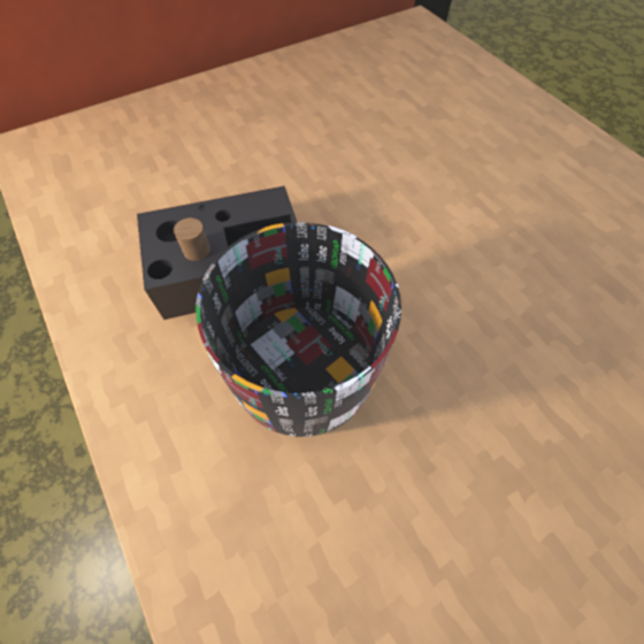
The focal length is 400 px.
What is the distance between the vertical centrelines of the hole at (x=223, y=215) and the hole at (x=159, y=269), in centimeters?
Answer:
11
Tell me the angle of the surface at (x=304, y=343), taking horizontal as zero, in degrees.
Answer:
0
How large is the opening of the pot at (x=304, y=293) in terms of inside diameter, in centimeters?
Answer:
18
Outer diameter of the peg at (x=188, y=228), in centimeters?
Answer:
3
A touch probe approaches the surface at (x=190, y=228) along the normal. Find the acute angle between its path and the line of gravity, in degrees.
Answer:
0
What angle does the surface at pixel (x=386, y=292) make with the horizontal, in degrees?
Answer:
89
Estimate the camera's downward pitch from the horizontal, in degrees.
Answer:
61
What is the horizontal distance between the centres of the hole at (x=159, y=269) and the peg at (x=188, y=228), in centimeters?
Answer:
5
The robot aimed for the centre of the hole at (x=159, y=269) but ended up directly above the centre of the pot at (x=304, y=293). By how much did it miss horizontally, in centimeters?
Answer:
20
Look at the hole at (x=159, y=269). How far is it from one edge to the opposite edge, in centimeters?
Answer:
3
